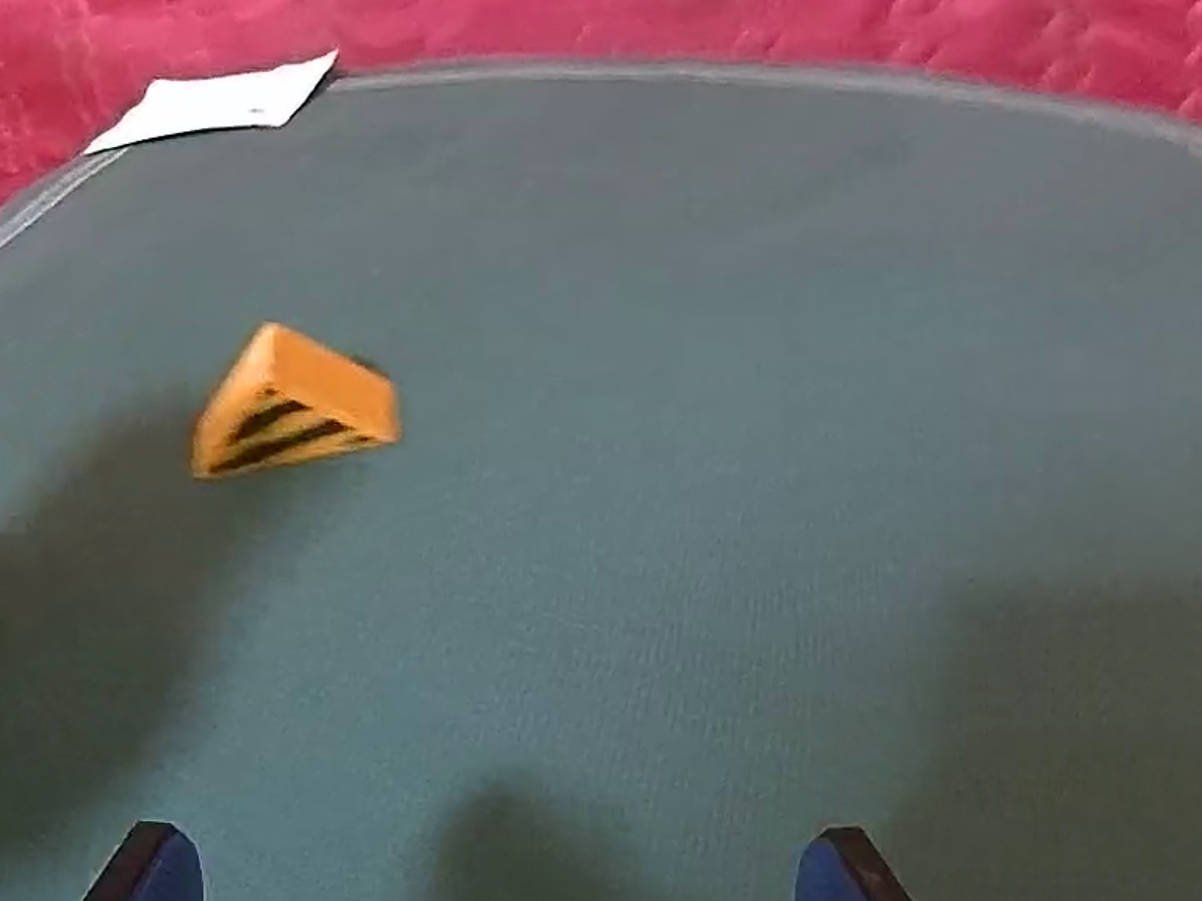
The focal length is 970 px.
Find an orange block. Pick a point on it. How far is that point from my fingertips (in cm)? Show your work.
Where the fingertips would meet: pixel (500, 840), depth ≈ 12.9 cm
Orange block: pixel (295, 404), depth ≈ 24.2 cm
Forward = object depth − fingertip depth = 24.2 − 12.9 = 11.3 cm
Right of the fingertips ≈ -5.2 cm
Down from the fingertips ≈ -8.1 cm
Total distance = √(forward² + right² + down²) = √(11.3² + (-5.2)² + (-8.1)²) = 14.8 cm
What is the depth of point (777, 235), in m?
0.322
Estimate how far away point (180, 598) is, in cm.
22.5
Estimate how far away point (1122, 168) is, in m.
0.355
